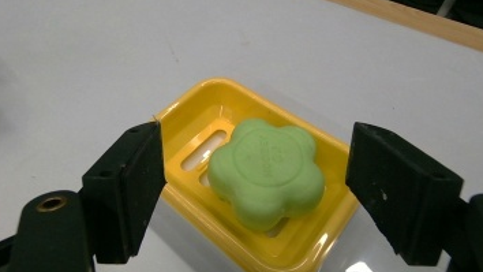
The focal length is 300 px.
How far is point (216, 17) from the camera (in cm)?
33.1
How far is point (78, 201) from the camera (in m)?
0.066
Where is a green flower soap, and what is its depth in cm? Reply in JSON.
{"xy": [266, 171], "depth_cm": 15.6}
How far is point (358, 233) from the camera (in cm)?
17.7
